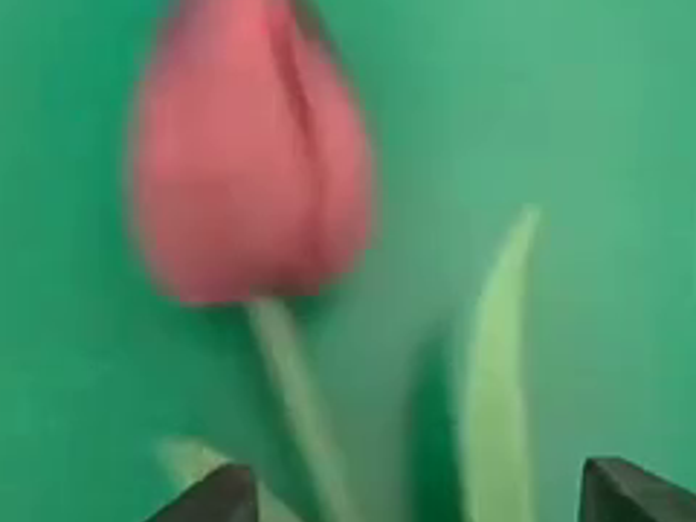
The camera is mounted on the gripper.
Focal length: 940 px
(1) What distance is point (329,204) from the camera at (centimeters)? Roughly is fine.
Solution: 14 cm
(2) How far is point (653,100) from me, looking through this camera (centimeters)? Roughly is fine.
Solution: 17 cm
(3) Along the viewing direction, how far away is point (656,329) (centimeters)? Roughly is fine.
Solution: 16 cm
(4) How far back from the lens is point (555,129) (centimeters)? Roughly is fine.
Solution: 17 cm
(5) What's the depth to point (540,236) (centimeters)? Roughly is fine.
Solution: 16 cm
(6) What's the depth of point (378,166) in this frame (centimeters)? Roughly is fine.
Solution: 16 cm
